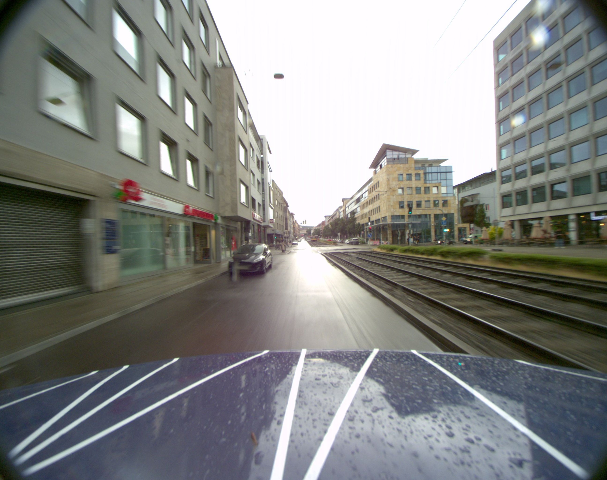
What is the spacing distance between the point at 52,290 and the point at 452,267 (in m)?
15.3

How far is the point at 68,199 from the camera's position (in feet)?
18.2

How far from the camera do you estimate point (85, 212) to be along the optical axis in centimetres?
608

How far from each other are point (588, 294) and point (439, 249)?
8722mm

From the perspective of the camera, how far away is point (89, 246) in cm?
610

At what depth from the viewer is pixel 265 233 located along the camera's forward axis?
1342 inches

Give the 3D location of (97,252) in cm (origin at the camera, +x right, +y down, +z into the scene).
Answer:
(-605, 30, 623)

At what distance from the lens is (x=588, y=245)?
20.6 m

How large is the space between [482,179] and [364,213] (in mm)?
31988

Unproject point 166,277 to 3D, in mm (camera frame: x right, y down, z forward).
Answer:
(-6100, 1545, 9381)

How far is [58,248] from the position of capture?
5.84 m

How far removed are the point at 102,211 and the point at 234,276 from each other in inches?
207

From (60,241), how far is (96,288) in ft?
5.57

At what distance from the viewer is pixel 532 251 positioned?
17897 mm

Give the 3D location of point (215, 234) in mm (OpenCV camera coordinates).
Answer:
(-6182, -507, 14803)

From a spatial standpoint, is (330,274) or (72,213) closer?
(72,213)

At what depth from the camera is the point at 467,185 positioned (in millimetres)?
61465

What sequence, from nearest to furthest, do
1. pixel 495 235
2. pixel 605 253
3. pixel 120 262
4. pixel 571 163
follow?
1. pixel 120 262
2. pixel 605 253
3. pixel 571 163
4. pixel 495 235

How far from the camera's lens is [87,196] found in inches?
240

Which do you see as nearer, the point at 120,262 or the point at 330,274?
the point at 120,262

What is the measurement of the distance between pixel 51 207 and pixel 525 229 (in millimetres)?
48483

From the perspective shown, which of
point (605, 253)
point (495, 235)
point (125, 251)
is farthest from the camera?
point (495, 235)

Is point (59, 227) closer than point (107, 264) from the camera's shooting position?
Yes
